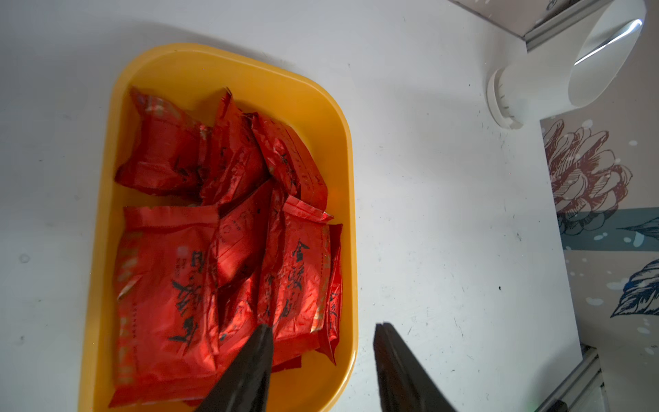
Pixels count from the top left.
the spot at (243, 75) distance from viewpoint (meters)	0.178
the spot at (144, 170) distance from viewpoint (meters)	0.140
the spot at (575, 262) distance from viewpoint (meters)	0.573
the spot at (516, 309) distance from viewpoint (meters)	0.411
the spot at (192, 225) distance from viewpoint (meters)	0.148
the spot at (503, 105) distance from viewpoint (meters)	0.432
